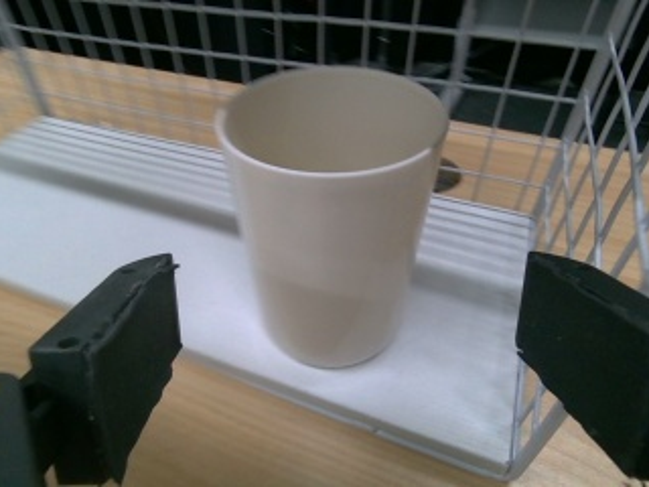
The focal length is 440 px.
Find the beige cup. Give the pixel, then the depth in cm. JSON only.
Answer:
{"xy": [333, 214], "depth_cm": 12.7}

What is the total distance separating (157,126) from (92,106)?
0.263 feet

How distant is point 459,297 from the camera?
0.216 metres

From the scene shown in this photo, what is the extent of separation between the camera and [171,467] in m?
0.174

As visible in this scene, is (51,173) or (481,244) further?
(51,173)

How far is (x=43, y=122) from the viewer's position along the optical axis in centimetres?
34.7

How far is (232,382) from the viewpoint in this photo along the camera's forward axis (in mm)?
201

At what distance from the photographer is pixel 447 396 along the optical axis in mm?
179

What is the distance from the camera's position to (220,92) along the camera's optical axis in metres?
0.409

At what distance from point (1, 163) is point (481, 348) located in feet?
1.107

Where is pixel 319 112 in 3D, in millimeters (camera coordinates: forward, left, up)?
(170, 2, 50)

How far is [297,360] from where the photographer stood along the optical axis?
0.188 metres

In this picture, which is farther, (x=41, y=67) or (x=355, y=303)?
(x=41, y=67)

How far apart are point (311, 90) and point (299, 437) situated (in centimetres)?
13.9

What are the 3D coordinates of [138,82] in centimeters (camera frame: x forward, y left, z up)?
(43.5, 18.6, 16.2)

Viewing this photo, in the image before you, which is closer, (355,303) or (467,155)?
(355,303)

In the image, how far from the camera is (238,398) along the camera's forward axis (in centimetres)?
19.5

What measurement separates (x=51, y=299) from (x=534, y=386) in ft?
0.762
